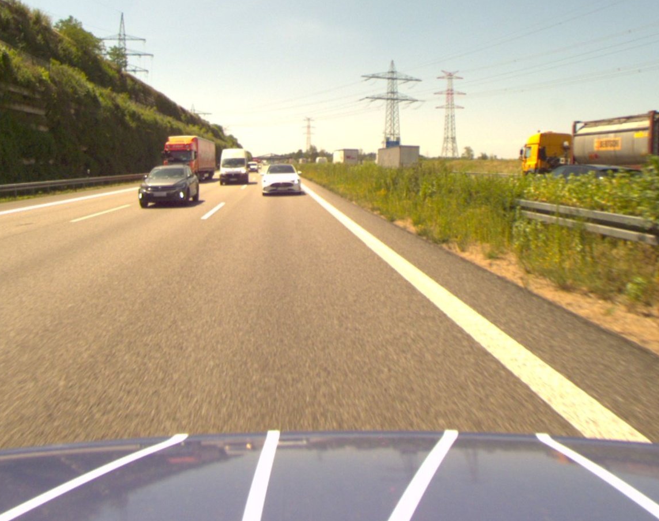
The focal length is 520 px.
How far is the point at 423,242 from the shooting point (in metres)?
10.7

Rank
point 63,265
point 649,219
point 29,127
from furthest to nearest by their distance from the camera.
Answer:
1. point 29,127
2. point 63,265
3. point 649,219

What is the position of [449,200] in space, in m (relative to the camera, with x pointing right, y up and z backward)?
(2.85, 1.54, -13.22)

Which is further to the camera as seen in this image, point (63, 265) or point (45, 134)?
point (45, 134)

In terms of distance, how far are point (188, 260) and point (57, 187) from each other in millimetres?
30238

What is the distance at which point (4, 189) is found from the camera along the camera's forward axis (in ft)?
78.1

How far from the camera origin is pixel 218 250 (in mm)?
9957

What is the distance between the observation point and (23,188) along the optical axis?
2547cm

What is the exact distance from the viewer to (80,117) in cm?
4220

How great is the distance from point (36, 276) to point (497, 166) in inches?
2478

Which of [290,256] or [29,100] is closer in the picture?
[290,256]

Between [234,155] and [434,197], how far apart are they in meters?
26.4

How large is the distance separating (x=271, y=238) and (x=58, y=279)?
4.80 m

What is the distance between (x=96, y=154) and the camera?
44631 mm

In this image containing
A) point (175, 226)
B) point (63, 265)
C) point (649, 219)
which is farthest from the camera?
point (175, 226)

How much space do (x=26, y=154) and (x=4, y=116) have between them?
319 cm

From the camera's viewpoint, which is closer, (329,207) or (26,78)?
(329,207)

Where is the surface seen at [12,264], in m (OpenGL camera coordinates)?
(-5.57, -0.08, -8.72)

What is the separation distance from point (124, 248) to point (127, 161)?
48061 mm

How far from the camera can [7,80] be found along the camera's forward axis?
30409 mm

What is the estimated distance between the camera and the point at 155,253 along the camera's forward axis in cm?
965

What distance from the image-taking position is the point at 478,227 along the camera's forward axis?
9820 millimetres

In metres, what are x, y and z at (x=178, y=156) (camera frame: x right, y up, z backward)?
(-13.00, 8.78, -42.60)
